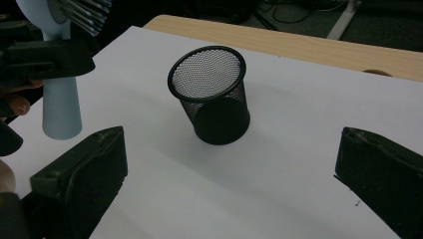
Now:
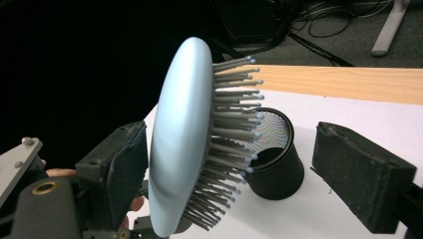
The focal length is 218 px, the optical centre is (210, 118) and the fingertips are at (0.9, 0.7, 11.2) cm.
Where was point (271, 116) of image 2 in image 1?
[225, 54]
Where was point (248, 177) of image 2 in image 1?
[192, 117]
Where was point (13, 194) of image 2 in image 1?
out of view
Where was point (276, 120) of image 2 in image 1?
[229, 58]
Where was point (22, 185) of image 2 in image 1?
out of view
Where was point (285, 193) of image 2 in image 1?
[228, 139]
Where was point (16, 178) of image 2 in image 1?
out of view
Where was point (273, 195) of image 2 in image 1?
[215, 139]
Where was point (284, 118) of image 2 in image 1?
[239, 56]
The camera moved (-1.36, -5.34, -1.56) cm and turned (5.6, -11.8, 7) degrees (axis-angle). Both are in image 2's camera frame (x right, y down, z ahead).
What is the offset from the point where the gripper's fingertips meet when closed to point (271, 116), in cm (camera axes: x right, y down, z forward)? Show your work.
Match in image 1: (225, 54)
Lens distortion: small
Without the rotation = (225, 54) rotated by (-5.6, 11.8, -7) degrees = (264, 71)
Shift in y = 71 - 116 = -45 px
Pixels from centre = 71 - 118 = -47 px
Depth = (focal length * move down - pixels from centre * move ahead) / shift = (218 * (-5.34) - (-47) * (-1.56)) / (-45) = (-1164.12 - 73.32) / (-45) = -1237.44 / (-45) = 27.5 cm
Right of the camera ~ 7.8 cm
Down from the camera ~ -0.4 cm
From the fingertips = (right, down, depth) - fingertips = (7.8, -0.4, 27.5) - (0.9, 0.7, 11.2) = (6.9, -1.1, 16.3) cm
If I closed now, would that point be between the fingertips? no
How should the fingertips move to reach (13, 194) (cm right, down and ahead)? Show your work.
Match in image 1: out of view, so can't triangulate
Depth by eye ~ 13.5 cm
Right of the camera ~ -12.4 cm
Down from the camera ~ 4.8 cm
From the fingertips = (right, down, depth) - fingertips = (-12.4, 4.8, 13.5) - (0.9, 0.7, 11.2) = (-13.3, 4.1, 2.3) cm
If I closed now, would that point be between the fingertips? no
